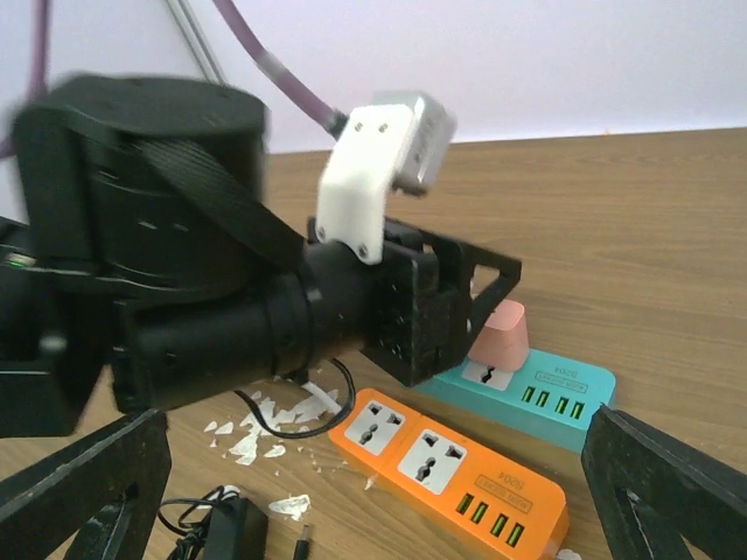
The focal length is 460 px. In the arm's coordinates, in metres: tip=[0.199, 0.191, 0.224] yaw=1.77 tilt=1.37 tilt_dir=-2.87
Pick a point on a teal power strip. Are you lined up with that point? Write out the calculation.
Teal power strip: pixel (531, 385)
Spot straight below the gripper: below the picture
Offset right in the picture ≈ 0.049 m
Offset up in the picture ≈ 0.141 m
Picture right, in the arm's axes = (cos(yaw), sin(yaw)) = (cos(1.77), sin(1.77)) = (-0.198, 0.980)
Picture up, in the arm's axes = (-sin(yaw), cos(yaw)) = (-0.980, -0.198)
Move = offset right × picture right + offset up × picture up = 0.049 × (-0.198, 0.980) + 0.141 × (-0.980, -0.198) = (-0.148, 0.020) m
New position = tip + move = (0.199, 0.191) + (-0.148, 0.020) = (0.051, 0.211) m
Distance to move = √((-0.148)² + 0.020²) = 0.149 m
Lined up (within 0.02 m)? 0.149 ≥ 0.02, so no
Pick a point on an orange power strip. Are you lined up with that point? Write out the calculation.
Orange power strip: pixel (449, 461)
Spot straight below the gripper: below the picture
Offset right in the picture ≈ -0.013 m
Offset up in the picture ≈ 0.097 m
Picture right, in the arm's axes = (cos(yaw), sin(yaw)) = (cos(1.77), sin(1.77)) = (-0.198, 0.980)
Picture up, in the arm's axes = (-sin(yaw), cos(yaw)) = (-0.980, -0.198)
Move = offset right × picture right + offset up × picture up = -0.013 × (-0.198, 0.980) + 0.097 × (-0.980, -0.198) = (-0.092, -0.032) m
New position = tip + move = (0.199, 0.191) + (-0.092, -0.032) = (0.107, 0.159) m
Distance to move = √((-0.092)² + (-0.032)²) = 0.097 m
Lined up (within 0.02 m)? 0.097 ≥ 0.02, so no
